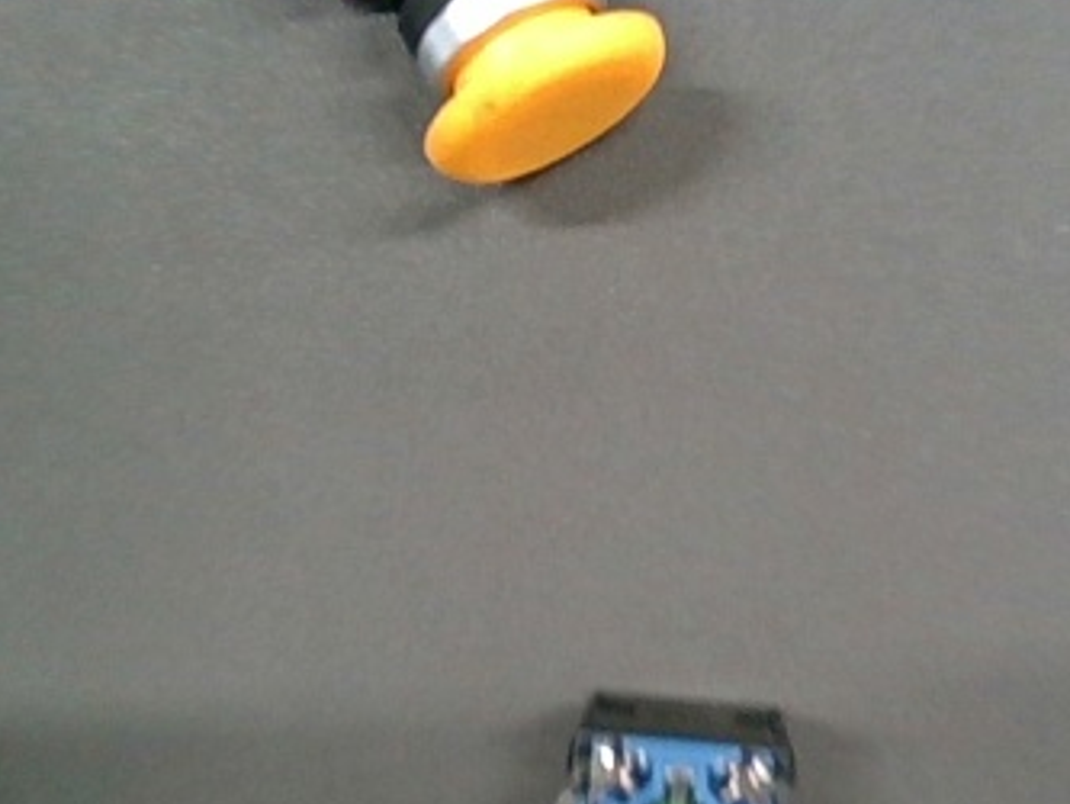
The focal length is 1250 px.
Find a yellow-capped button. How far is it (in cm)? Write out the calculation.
Pixel: (560, 72)
Opposite edges: (427, 156), (653, 20)
Apparent size = sqrt((653 - 427)^2 + (156 - 20)^2) = 264 px
Actual size ≈ 3.7 cm
Distance from the camera = focal length * actual size / apparent size = 1250 * 3.7 / 264 = 17.5 cm
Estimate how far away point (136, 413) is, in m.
0.210
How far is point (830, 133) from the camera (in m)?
0.201
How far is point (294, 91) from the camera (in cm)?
20.2
